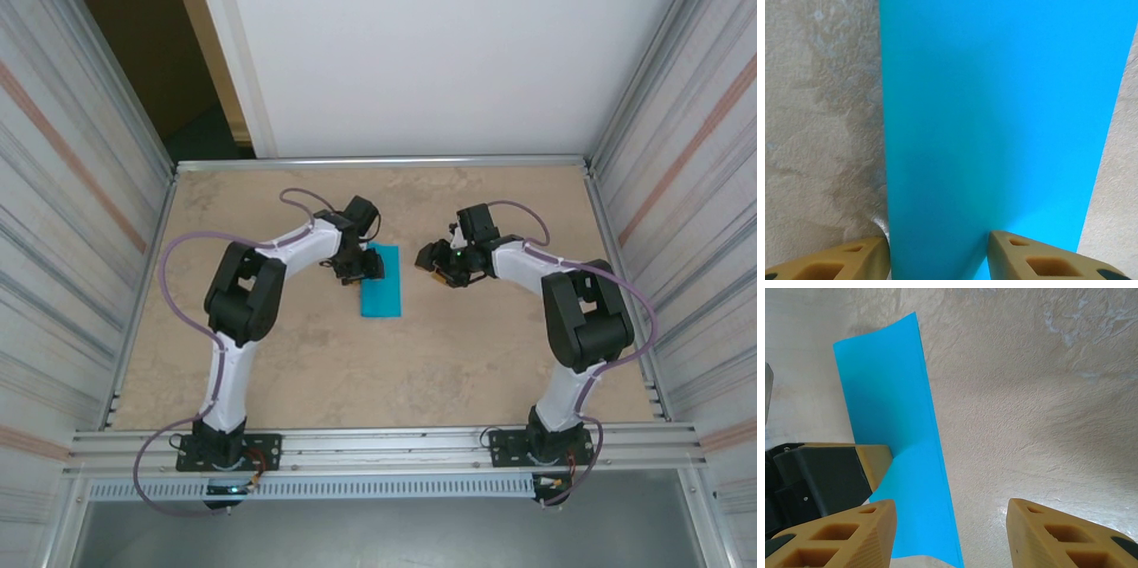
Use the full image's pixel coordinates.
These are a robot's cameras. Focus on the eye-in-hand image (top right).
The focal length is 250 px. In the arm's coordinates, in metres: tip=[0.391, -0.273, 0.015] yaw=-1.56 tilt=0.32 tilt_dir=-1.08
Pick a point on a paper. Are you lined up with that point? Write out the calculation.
Paper: at (985, 128)
Where the gripper would land: (933, 242)
Gap right in the picture ≈ 0.016 m
Gap up in the picture ≈ 0.044 m
Picture right, in the arm's axes = (cos(yaw), sin(yaw)) = (cos(-1.56), sin(-1.56)) = (0.011, -1.000)
Picture up, in the arm's axes = (-sin(yaw), cos(yaw)) = (1.000, 0.011)
Move = gap right × picture right + gap up × picture up = 0.016 × (0.011, -1.000) + 0.044 × (1.000, 0.011) = (0.044, -0.016) m
New position = tip + move = (0.391, -0.273) + (0.044, -0.016) = (0.435, -0.289) m
Length of the move = √(0.044² + (-0.016)²) = 0.047 m
Lined up (within 0.02 m)? 0.047 ≥ 0.02, so no
